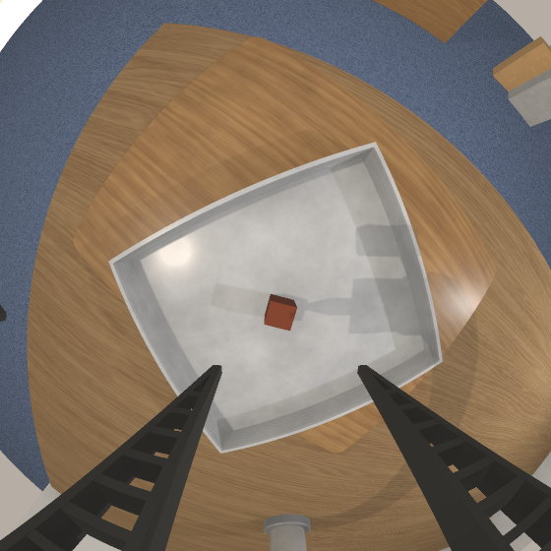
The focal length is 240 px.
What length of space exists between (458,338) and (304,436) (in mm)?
239

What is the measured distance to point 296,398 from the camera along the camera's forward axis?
0.249 metres

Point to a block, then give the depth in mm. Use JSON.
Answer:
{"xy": [279, 312], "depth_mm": 204}

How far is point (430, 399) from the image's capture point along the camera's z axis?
0.263 metres

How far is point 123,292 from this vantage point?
19.6 centimetres

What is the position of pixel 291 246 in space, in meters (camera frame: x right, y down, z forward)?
(0.015, -0.027, 0.228)

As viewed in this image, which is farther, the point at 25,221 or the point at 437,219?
the point at 25,221

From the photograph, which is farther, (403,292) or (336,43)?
(336,43)

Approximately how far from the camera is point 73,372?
24.6cm

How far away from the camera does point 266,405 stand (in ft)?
0.817

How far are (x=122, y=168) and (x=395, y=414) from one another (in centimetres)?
30.8

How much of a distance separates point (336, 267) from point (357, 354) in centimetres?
10.0

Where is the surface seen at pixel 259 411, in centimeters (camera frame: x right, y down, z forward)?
(-1.9, 15.7, 25.0)

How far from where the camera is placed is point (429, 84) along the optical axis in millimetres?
843

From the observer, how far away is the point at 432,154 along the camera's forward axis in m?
0.222

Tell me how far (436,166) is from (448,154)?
32mm

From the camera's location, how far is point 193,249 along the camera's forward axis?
0.740ft

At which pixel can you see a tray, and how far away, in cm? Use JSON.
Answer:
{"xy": [306, 259], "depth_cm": 23.0}

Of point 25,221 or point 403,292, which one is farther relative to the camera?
point 25,221
